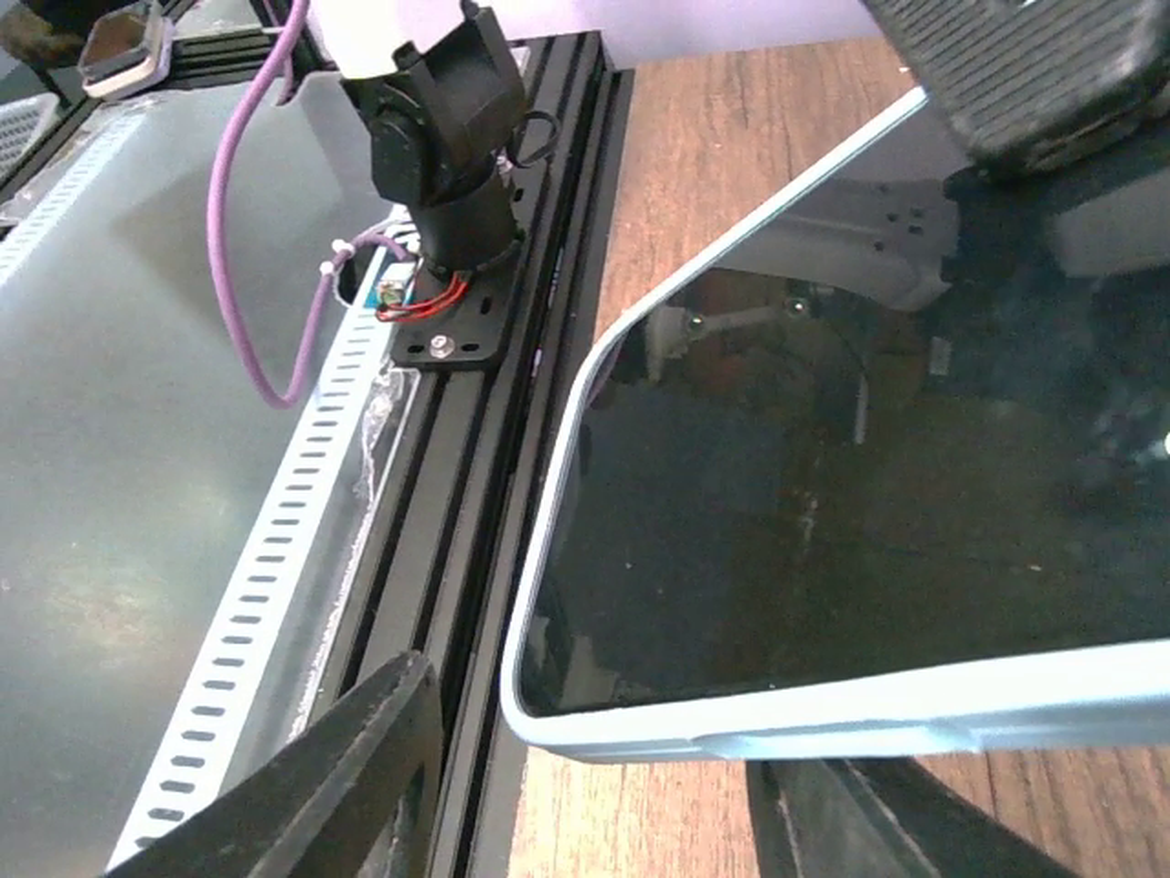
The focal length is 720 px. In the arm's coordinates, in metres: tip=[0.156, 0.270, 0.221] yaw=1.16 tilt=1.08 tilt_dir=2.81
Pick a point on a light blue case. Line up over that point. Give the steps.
Light blue case: pixel (768, 719)
Where the gripper would land: (593, 696)
Gap right in the image ≈ 0.019 m
Gap up in the image ≈ -0.011 m
Image right, in the arm's axes = (cos(yaw), sin(yaw)) = (cos(1.16), sin(1.16)) = (0.399, 0.917)
Image up, in the arm's axes = (-sin(yaw), cos(yaw)) = (-0.917, 0.399)
Move = gap right × image right + gap up × image up = 0.019 × (0.399, 0.917) + (-0.011) × (-0.917, 0.399) = (0.018, 0.013) m
Target = tip + move = (0.156, 0.270) + (0.018, 0.013) = (0.174, 0.283) m
Length of the move = √(0.018² + 0.013²) = 0.022 m
Lined up before the move (within 0.02 m)? 0.022 ≥ 0.02, so no
